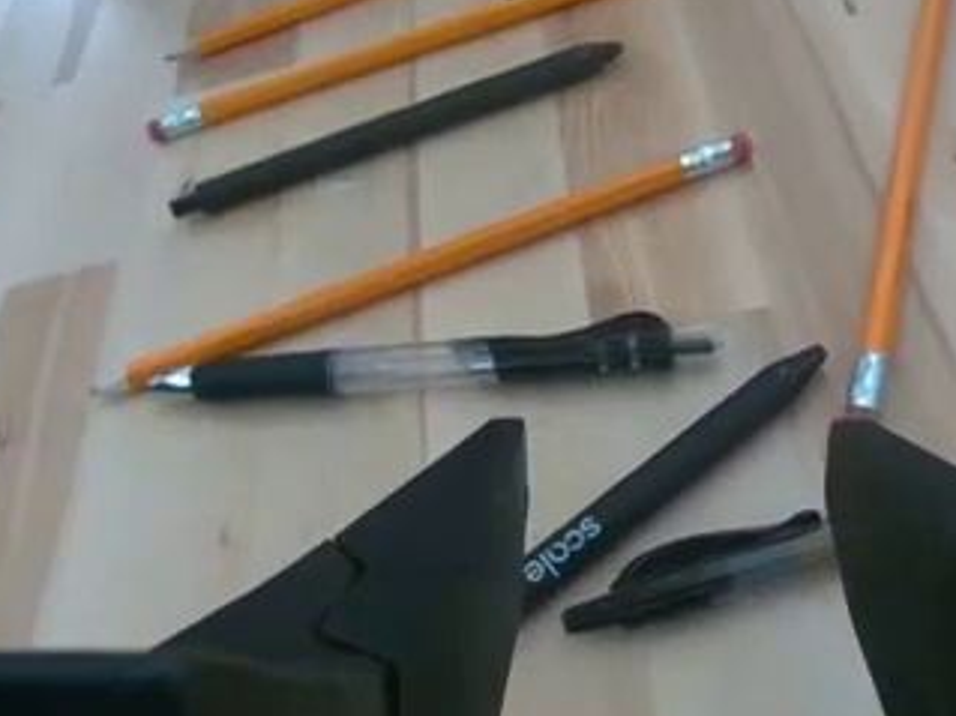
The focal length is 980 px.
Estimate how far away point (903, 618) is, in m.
0.09
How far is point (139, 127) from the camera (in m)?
0.33
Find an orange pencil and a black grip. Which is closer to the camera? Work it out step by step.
Orange pencil: at (714, 157), depth ≈ 26.0 cm
Black grip: at (540, 76), depth ≈ 29.3 cm
Depths: 26.0 < 29.3
Closer to the camera: orange pencil
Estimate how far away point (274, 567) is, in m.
0.22
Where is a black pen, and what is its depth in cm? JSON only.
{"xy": [759, 399], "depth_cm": 21.1}
